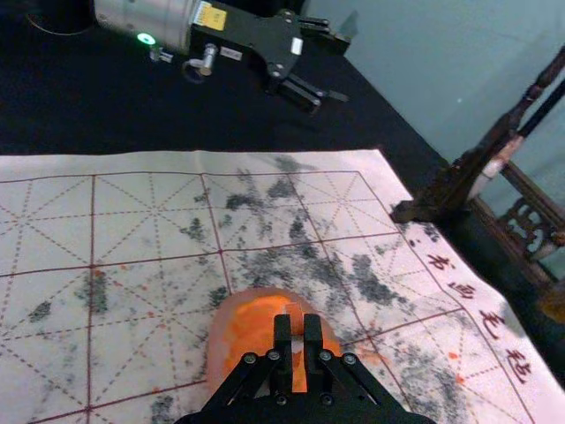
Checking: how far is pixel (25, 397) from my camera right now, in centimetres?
19.6 cm
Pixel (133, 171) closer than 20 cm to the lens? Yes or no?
no
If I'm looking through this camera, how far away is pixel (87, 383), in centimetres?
20.7 cm
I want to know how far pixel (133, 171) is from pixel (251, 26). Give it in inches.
6.9 in
